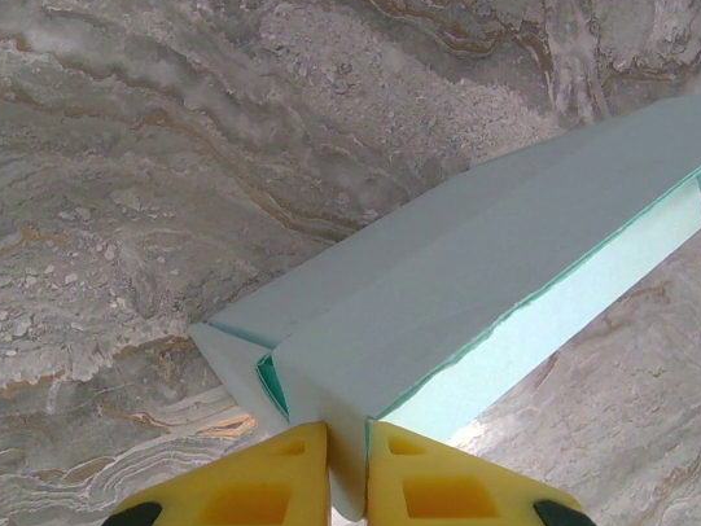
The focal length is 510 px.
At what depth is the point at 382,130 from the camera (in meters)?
0.237

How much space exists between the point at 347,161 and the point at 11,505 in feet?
0.599

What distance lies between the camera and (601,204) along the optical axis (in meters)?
0.113

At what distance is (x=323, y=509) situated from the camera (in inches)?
2.44

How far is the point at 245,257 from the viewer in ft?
0.681

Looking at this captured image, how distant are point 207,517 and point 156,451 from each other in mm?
143

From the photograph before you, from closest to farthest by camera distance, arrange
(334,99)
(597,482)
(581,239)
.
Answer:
(581,239), (334,99), (597,482)

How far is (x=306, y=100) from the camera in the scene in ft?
0.728

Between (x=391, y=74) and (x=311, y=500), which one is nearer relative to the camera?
(x=311, y=500)

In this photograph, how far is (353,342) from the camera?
9.6cm

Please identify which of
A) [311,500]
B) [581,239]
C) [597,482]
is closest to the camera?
[311,500]

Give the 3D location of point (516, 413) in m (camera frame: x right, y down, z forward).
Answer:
(0.085, 0.078, 0.263)

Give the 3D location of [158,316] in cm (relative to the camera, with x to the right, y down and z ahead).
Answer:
(-7.3, 2.1, 19.2)

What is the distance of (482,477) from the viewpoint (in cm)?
6.9

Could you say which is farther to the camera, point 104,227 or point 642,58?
point 642,58

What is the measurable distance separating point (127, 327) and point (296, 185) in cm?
8.8

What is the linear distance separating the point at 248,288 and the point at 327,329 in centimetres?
11.1

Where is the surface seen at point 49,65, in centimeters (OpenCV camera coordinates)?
(-10.9, -7.2, 18.0)

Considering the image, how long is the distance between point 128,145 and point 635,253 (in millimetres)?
176

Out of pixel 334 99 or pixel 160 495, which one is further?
pixel 334 99

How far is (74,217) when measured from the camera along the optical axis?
18.1 cm

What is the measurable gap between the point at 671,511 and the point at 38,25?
1.345ft

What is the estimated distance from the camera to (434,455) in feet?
0.248
